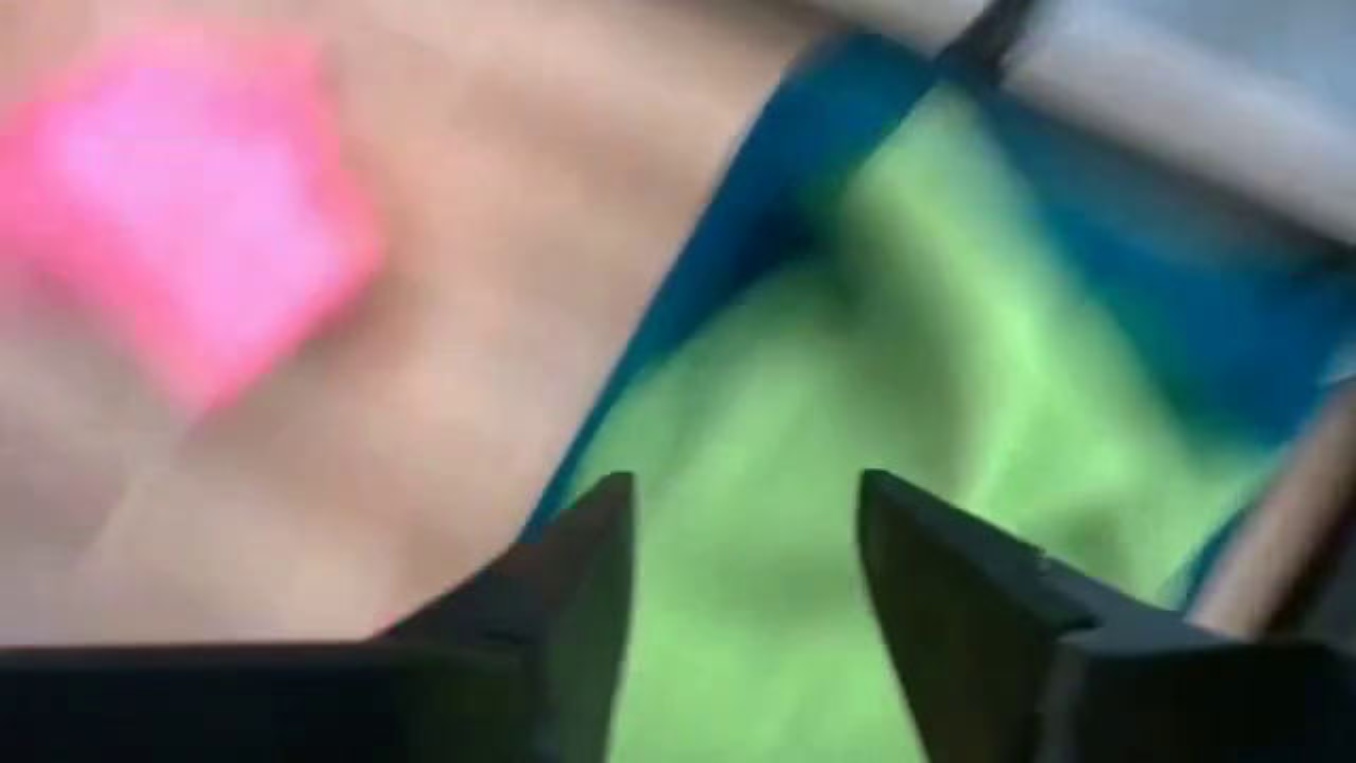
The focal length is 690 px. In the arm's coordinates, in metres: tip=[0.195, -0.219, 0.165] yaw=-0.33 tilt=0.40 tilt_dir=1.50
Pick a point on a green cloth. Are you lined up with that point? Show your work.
Green cloth: at (850, 424)
Spot straight below the gripper: (759, 441)
Error right in the picture ≈ 0.036 m
Error up in the picture ≈ 0.007 m
Picture right, in the arm's axes = (cos(yaw), sin(yaw)) = (cos(-0.33), sin(-0.33)) = (0.946, -0.324)
Picture up, in the arm's axes = (-sin(yaw), cos(yaw)) = (0.324, 0.946)
Move = error right · picture right + error up · picture up = 0.036 · (0.946, -0.324) + 0.007 · (0.324, 0.946) = (0.036, -0.005) m
Goal = tip + move = (0.195, -0.219) + (0.036, -0.005) = (0.231, -0.224) m
Length of the move = √(0.036² + (-0.005)²) = 0.036 m
Lined up (within 0.02 m)? 0.036 ≥ 0.02, so no
